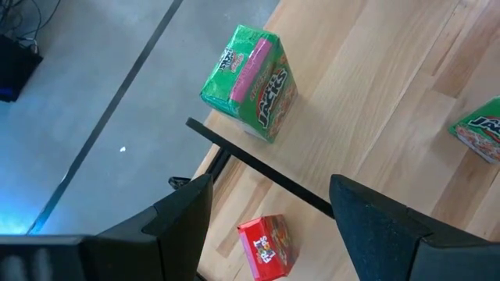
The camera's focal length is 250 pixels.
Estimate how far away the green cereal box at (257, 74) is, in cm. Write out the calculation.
Real size ~ 7.3 cm
Edge pixels: (235, 118), (277, 36)
Apparent size = sqrt((277 - 235)**2 + (118 - 36)**2) = 92 px
Distance from the camera = focal length * real size / apparent size = 250 * 7.3 / 92 = 19.8 cm
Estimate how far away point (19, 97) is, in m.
2.069
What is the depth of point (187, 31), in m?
1.682
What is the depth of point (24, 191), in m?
1.865
